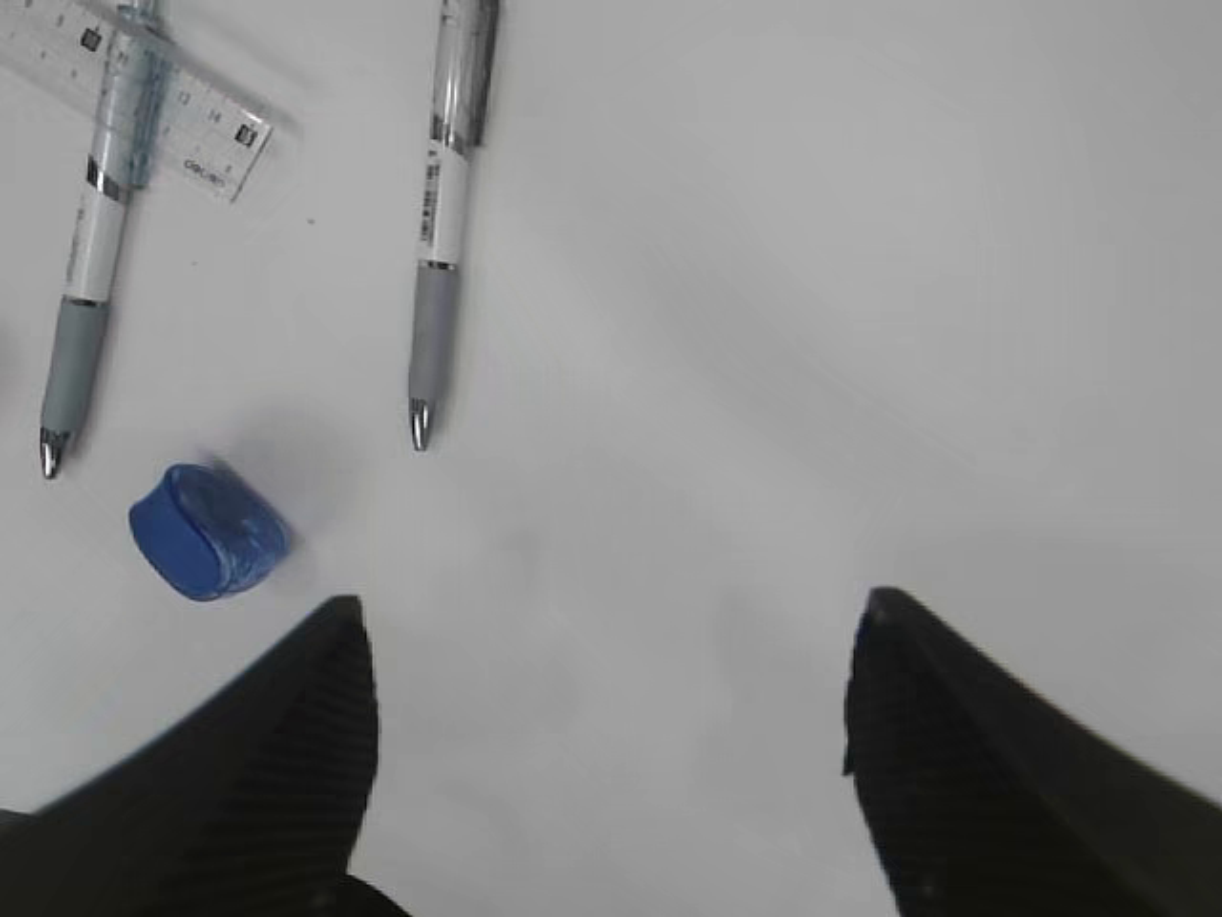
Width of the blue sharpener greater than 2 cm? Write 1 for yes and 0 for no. 1
